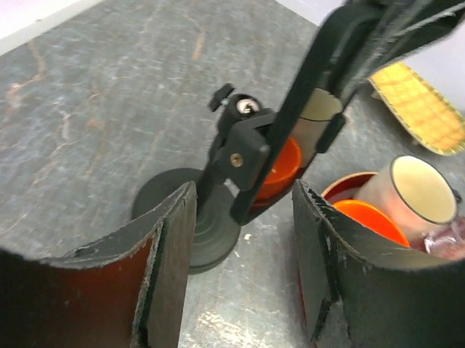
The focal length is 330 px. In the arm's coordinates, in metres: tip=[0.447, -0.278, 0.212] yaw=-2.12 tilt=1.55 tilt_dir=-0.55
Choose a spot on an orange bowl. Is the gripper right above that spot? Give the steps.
Orange bowl: at (363, 213)
Going straight down, the gripper lands at: (183, 298)
Offset right in the picture ≈ 0.180 m
Offset up in the picture ≈ 0.089 m
Picture right, in the arm's axes = (cos(yaw), sin(yaw)) = (cos(-2.12), sin(-2.12)) = (-0.522, -0.853)
Picture up, in the arm's axes = (-sin(yaw), cos(yaw)) = (0.853, -0.522)
Move = offset right × picture right + offset up × picture up = 0.180 × (-0.522, -0.853) + 0.089 × (0.853, -0.522) = (-0.018, -0.200) m
New position = tip + move = (0.447, -0.278) + (-0.018, -0.200) = (0.429, -0.478) m
Length of the move = √((-0.018)² + (-0.200)²) = 0.201 m
Lined up (within 0.02 m)? 0.201 ≥ 0.02, so no
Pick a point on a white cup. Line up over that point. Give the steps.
White cup: at (408, 189)
Going straight down, the gripper lands at: (183, 298)
Offset right in the picture ≈ 0.238 m
Offset up in the picture ≈ 0.121 m
Picture right, in the arm's axes = (cos(yaw), sin(yaw)) = (cos(-2.12), sin(-2.12)) = (-0.522, -0.853)
Picture up, in the arm's axes = (-sin(yaw), cos(yaw)) = (0.853, -0.522)
Move = offset right × picture right + offset up × picture up = 0.238 × (-0.522, -0.853) + 0.121 × (0.853, -0.522) = (-0.021, -0.266) m
New position = tip + move = (0.447, -0.278) + (-0.021, -0.266) = (0.426, -0.544) m
Length of the move = √((-0.021)² + (-0.266)²) = 0.267 m
Lined up to begin with (within 0.02 m)? 0.267 ≥ 0.02, so no
